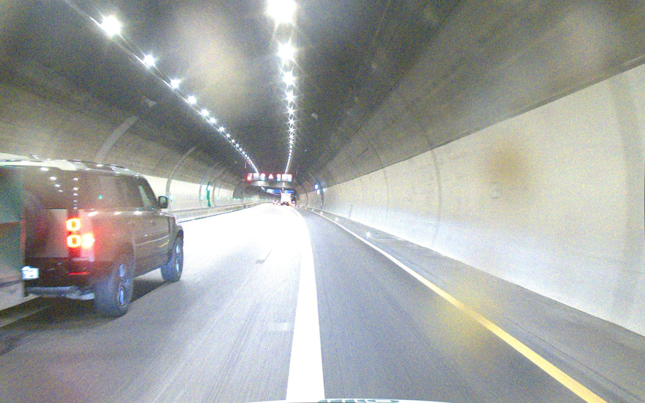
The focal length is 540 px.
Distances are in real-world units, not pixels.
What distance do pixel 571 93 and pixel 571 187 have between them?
4.69 ft

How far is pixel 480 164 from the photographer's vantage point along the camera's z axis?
12728 millimetres

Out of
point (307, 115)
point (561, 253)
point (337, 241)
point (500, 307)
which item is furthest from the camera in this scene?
point (307, 115)

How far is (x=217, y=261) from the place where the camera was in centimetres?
1307

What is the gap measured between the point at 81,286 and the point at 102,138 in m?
27.9

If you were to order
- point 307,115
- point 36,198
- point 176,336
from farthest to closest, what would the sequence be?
point 307,115 → point 176,336 → point 36,198

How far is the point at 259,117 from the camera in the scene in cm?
4626

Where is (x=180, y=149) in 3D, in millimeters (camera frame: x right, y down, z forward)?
(-13193, -4145, 48552)

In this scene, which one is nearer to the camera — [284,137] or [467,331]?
[467,331]

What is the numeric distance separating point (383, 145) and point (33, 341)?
19.8 meters

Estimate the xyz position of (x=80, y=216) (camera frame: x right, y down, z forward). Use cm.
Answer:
(-274, 19, 603)

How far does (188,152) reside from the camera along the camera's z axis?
52399 mm

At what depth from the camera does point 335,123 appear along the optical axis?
1254 inches

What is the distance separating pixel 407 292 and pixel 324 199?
221ft

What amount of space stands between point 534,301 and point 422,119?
9364 mm

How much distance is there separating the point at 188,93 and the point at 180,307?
92.0ft

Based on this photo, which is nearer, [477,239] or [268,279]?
[268,279]

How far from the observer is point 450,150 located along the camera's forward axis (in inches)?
589

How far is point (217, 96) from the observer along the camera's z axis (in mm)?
36638

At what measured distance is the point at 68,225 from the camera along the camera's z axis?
18.1 ft

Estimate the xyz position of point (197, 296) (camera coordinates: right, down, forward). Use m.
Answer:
(-2.02, 1.45, 8.42)

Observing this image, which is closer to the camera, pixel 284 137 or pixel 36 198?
pixel 36 198

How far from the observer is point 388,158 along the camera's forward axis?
24455 millimetres
